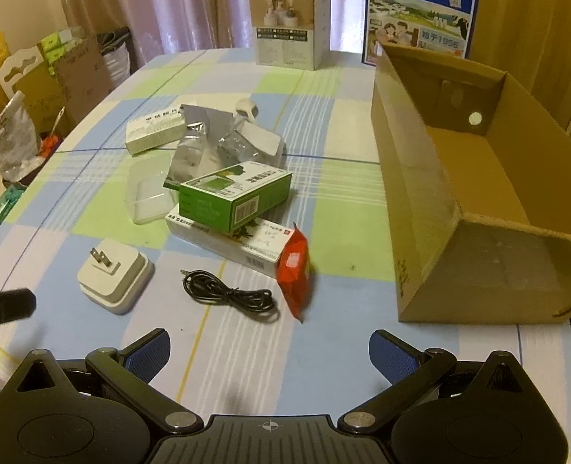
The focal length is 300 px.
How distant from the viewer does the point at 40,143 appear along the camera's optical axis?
88.6 centimetres

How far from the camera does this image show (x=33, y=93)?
0.82 m

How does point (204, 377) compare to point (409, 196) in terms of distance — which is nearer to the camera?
point (204, 377)

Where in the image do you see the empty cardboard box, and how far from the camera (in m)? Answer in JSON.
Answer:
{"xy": [454, 205], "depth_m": 0.145}

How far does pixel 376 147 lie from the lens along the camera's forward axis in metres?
0.40

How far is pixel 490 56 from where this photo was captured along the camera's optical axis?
0.55 m

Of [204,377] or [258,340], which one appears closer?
[204,377]

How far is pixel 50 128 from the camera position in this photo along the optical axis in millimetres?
934

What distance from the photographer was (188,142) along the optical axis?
1.049 feet

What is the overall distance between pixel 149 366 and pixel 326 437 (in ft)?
0.25

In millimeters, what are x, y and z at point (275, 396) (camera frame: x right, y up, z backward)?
(-6, -121, -202)

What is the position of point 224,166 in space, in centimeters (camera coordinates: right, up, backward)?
(-6.7, 7.5, -33.3)

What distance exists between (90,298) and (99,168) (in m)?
0.24

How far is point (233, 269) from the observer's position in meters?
0.28

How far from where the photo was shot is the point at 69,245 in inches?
11.81

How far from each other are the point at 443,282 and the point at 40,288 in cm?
39.6

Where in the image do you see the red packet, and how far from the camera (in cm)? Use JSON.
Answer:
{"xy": [293, 272], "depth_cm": 22.7}

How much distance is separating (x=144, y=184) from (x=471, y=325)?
402 millimetres

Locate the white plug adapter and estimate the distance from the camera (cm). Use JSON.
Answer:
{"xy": [113, 276], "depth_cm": 23.9}

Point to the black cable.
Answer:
[229, 293]
